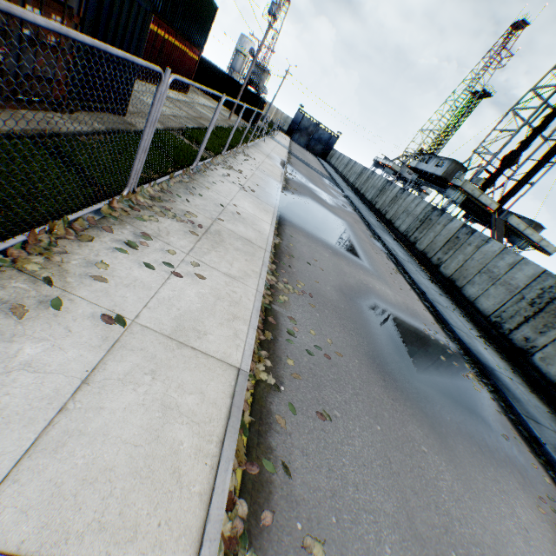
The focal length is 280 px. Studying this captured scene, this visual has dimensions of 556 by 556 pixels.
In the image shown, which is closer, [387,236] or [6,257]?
[6,257]

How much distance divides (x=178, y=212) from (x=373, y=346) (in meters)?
5.10

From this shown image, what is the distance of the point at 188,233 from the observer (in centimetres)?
527

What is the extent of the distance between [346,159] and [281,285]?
52.2m

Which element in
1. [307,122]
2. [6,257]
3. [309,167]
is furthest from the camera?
[307,122]

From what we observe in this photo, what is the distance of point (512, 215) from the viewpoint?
27.5 m

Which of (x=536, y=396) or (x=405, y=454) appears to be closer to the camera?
(x=405, y=454)

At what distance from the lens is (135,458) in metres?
2.15

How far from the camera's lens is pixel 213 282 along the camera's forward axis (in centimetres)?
447

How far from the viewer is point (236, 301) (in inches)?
173

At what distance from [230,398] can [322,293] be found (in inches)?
172

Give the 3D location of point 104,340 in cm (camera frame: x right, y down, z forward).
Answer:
(-171, 62, 275)

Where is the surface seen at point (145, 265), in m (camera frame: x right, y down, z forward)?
(-1.82, -0.17, 3.81)

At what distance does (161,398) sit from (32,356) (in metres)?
1.10

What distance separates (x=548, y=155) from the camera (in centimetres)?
2708

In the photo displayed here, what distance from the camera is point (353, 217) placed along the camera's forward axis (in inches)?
794

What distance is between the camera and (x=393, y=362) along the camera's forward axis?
608cm

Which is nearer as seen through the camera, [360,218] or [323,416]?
[323,416]

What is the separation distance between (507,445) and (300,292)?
18.0 ft

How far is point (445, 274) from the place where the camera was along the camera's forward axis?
15938 mm

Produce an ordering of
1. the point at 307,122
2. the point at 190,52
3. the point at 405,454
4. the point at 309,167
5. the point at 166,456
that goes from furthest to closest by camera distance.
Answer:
the point at 307,122, the point at 309,167, the point at 190,52, the point at 405,454, the point at 166,456

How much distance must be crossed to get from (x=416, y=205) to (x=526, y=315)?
1344cm

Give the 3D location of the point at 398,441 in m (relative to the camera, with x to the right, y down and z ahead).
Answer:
(1.82, 2.47, 4.20)
